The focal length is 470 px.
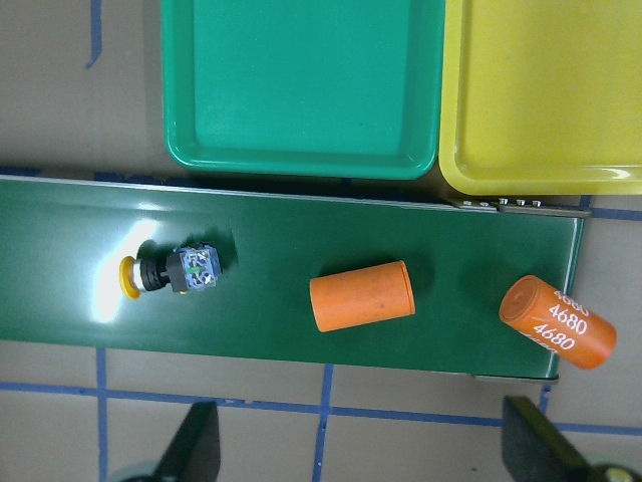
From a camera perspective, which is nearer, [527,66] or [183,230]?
[183,230]

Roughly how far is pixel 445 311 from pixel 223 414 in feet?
0.899

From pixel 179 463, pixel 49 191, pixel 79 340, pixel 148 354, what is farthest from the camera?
pixel 148 354

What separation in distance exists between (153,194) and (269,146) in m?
0.118

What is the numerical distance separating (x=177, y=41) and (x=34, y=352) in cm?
36.1

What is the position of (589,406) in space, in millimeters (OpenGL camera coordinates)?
(293, -182, -511)

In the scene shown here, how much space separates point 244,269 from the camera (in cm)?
40.9

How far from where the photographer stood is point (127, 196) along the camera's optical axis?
39.6 centimetres

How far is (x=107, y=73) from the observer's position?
17.32 inches

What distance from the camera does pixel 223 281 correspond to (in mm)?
412

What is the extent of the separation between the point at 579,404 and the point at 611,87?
1.089 ft

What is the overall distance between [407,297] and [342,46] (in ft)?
0.774

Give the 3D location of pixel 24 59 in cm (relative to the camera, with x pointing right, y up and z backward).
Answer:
(-28.2, 17.1, -43.8)

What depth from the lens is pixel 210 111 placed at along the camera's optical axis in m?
0.443

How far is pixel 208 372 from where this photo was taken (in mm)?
505

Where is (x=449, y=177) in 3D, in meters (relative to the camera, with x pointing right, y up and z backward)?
(0.116, 0.058, -0.428)

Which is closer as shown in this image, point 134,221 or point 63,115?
point 134,221

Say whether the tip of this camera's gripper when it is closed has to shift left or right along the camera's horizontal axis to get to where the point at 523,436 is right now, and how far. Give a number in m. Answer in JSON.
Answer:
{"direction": "right", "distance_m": 0.044}

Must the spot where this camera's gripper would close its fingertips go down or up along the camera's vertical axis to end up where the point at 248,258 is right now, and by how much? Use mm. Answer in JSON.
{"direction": "up", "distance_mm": 42}

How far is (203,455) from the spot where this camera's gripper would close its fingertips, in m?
0.055

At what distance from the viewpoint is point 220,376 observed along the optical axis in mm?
506

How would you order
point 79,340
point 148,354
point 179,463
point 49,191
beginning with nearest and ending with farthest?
point 179,463 < point 49,191 < point 79,340 < point 148,354

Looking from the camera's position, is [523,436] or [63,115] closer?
[523,436]

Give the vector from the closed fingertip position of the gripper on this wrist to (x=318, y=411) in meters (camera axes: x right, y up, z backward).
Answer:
(-0.017, -0.129, -0.353)

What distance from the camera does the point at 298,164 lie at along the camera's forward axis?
0.433 metres

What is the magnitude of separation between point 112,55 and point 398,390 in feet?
1.452

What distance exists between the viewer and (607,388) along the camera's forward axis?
506mm
